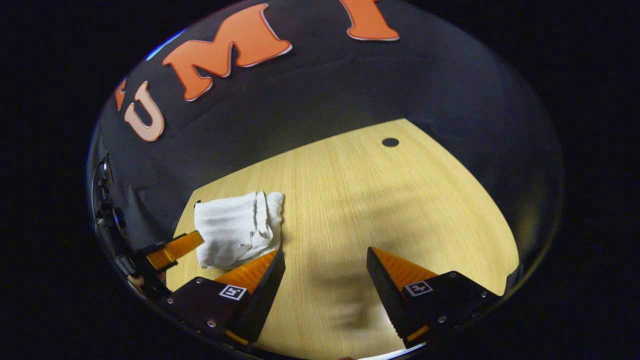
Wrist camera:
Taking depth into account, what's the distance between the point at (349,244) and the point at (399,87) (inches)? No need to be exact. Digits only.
22

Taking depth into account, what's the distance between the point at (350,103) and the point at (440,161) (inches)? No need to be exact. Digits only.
14

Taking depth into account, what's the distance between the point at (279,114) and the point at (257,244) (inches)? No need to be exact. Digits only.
17

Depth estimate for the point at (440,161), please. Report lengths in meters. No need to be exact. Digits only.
0.32

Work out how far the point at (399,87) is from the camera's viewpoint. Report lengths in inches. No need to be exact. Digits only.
16

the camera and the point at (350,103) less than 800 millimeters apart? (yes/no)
yes

